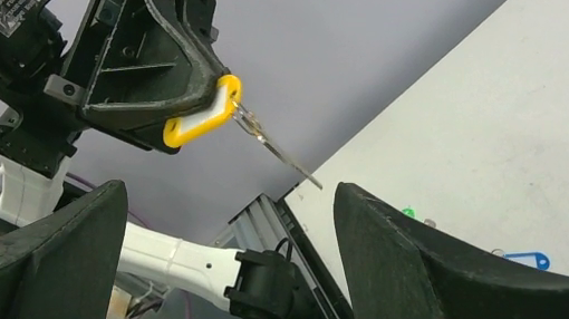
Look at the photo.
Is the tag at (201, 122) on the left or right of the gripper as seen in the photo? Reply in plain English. In this image, the tag at (201, 122) sits on the gripper's left.
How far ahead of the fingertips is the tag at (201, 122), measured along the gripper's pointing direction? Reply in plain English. Measured along the approach axis, the fingertips are short of the tag at (201, 122) by 36 millimetres.
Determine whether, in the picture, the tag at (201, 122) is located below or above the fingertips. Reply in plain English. In the picture, the tag at (201, 122) is above the fingertips.
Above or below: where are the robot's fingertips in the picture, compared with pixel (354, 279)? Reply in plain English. The robot's fingertips appear above pixel (354, 279) in the picture.
